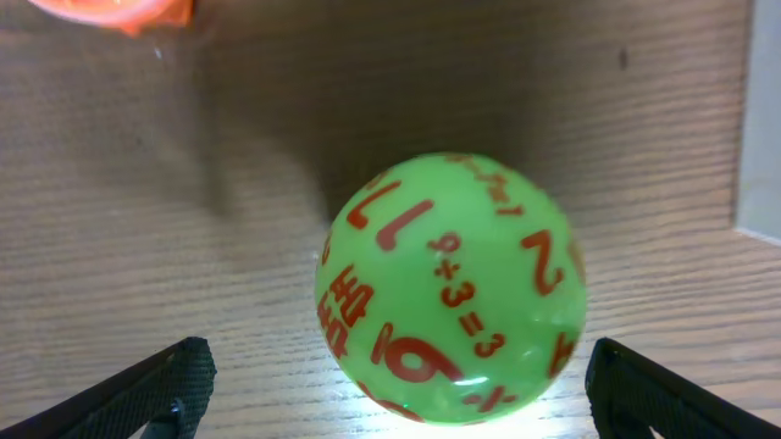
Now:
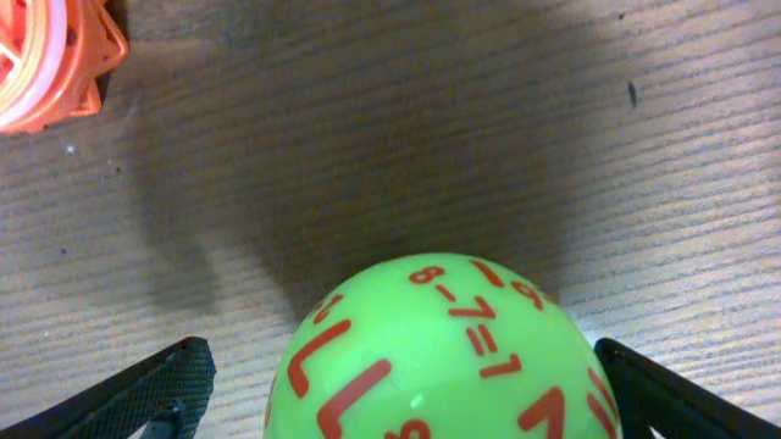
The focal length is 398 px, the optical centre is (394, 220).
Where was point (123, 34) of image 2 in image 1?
out of view
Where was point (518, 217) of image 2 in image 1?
[520, 152]
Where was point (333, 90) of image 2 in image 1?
[383, 28]
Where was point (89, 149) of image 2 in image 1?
[173, 55]
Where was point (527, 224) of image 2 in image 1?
[527, 159]
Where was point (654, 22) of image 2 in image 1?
[647, 1]
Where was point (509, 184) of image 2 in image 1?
[516, 123]
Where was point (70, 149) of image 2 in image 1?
[157, 53]
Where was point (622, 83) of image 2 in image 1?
[617, 49]
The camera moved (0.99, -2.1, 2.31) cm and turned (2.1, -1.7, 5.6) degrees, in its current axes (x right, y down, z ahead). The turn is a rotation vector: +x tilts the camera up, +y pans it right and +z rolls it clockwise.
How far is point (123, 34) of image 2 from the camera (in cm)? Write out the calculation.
Same point in image 1: out of view, so can't triangulate
Estimated depth ~ 9.5 cm
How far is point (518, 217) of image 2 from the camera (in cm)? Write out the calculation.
Same point in image 1: (520, 152)
Lens distortion: small
Without the rotation = (520, 152) rotated by (-2.1, 1.7, -5.6) degrees = (526, 154)
Parallax in y = 154 - 217 = -63 px
Pixels from centre = 154 - 220 = -66 px
Depth = (focal length * move down - pixels from centre * move ahead) / parallax = (398 * (-2.1) - (-66) * 2.31) / (-63) = (-835.8 - (-152.46)) / (-63) = -683.34 / (-63) = 10.8 cm
